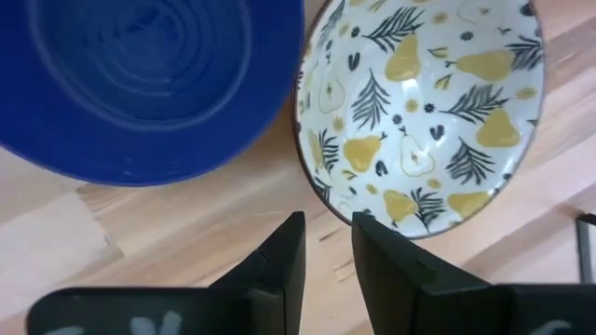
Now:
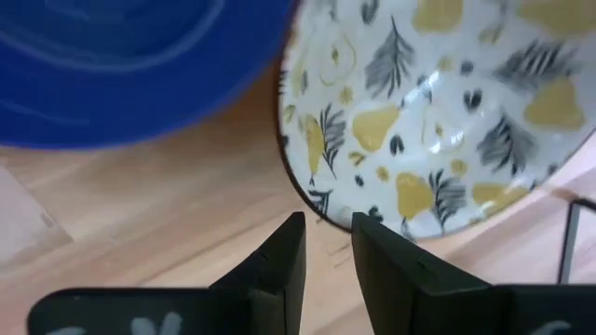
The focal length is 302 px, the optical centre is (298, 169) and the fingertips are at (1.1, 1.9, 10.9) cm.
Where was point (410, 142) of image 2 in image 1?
[392, 167]
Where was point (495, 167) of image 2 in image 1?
[463, 180]
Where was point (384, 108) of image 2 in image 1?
[368, 138]
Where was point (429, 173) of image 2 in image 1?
[411, 190]
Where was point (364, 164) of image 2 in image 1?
[356, 181]
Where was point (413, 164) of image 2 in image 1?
[397, 184]
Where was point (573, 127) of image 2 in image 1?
[513, 144]
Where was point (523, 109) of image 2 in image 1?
[475, 135]
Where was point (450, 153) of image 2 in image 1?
[425, 174]
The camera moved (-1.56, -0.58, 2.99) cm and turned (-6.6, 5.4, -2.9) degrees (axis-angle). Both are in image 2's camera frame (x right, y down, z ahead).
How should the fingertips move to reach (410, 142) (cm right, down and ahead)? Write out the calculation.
Same point in image 1: (392, 167)
Lens distortion: small
Without the rotation = (392, 167) rotated by (6.6, -5.4, 2.9) degrees = (363, 136)
Disparity in x = 363 − 410 = -47 px
Pixels from centre = 363 − 298 = 65 px
Depth = (focal length × move right − pixels from centre × move ahead) / disparity = (302 × (-1.56) − 65 × 2.99) / (-47) = (-471.12 − 194.35) / (-47) = -665.47 / (-47) = 14.2 cm
Right of the camera = (x − centre x) × depth / focal length = (410 − 298) × 14.2 / 302 = 5.3 cm
Down from the camera = (y − centre y) × depth / focal length = (142 − 169) × 14.2 / 302 = -1.3 cm
From the fingertips = (right, down, depth) − fingertips = (5.3, -1.3, 14.2) − (1.1, 1.9, 10.9) = (4.2, -3.2, 3.3) cm
Between the fingers? no
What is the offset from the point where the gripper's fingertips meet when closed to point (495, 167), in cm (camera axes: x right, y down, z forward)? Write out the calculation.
Same point in image 1: (463, 180)
Lens distortion: small
Without the rotation = (463, 180) rotated by (6.6, -5.4, 2.9) degrees = (428, 153)
Disparity in x = 428 − 495 = -67 px
Pixels from centre = 428 − 298 = 130 px
Depth = (focal length × move right − pixels from centre × move ahead) / disparity = (302 × (-1.56) − 130 × 2.99) / (-67) = (-471.12 − 388.7) / (-67) = -859.82 / (-67) = 12.8 cm
Right of the camera = (x − centre x) × depth / focal length = (495 − 298) × 12.8 / 302 = 8.3 cm
Down from the camera = (y − centre y) × depth / focal length = (167 − 169) × 12.8 / 302 = -0.1 cm
From the fingertips = (right, down, depth) − fingertips = (8.3, -0.1, 12.8) − (1.1, 1.9, 10.9) = (7.2, -2.0, 1.9) cm
Between the fingers? no
